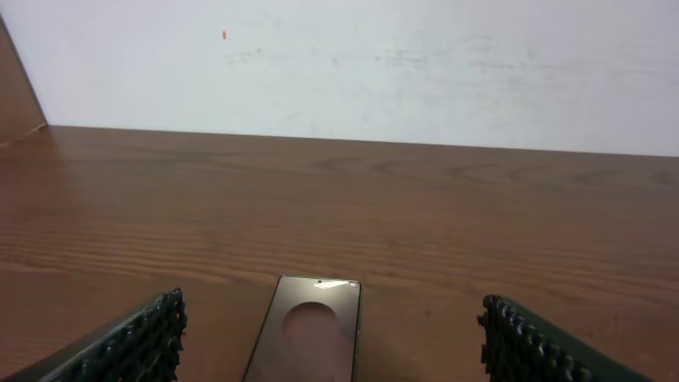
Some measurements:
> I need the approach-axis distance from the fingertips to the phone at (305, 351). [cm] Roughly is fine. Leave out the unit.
11
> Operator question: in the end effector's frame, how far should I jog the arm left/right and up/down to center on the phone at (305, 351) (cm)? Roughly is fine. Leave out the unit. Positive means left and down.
3, 15
